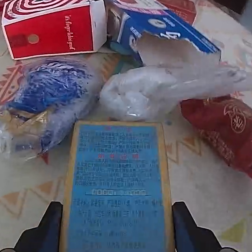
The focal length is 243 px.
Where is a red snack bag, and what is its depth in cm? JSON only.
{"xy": [231, 135], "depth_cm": 14.4}
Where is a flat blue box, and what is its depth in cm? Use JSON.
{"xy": [116, 182], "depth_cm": 12.1}
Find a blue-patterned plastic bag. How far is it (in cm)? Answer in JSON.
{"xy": [49, 96], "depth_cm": 13.7}
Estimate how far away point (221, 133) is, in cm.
15.0
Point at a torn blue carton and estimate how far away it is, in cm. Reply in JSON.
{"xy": [160, 33], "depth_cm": 16.0}
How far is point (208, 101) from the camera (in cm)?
15.8
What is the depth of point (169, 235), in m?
0.106
